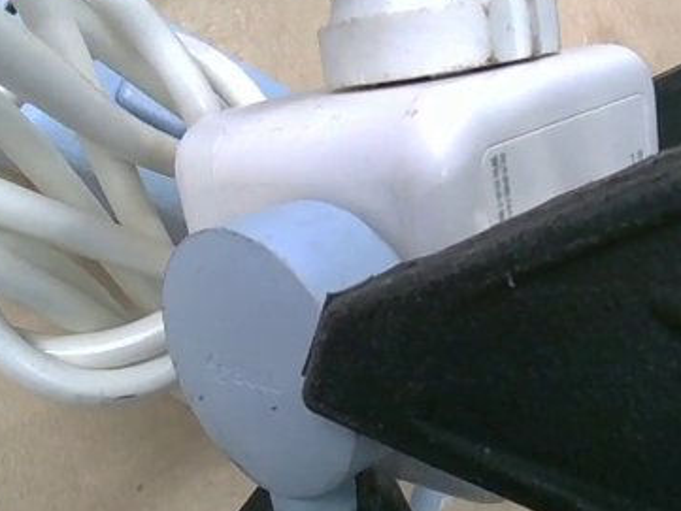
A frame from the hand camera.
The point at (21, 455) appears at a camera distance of 18 cm.
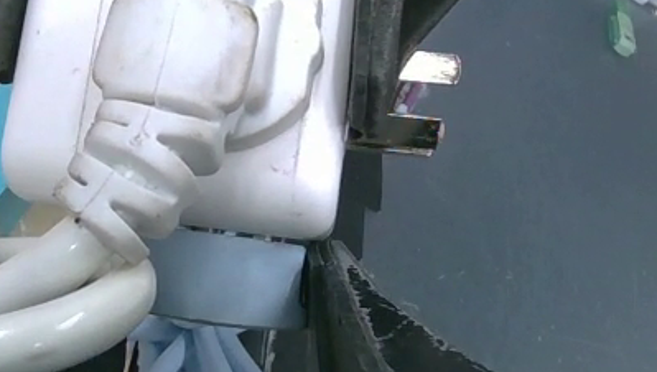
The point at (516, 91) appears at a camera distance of 57 cm.
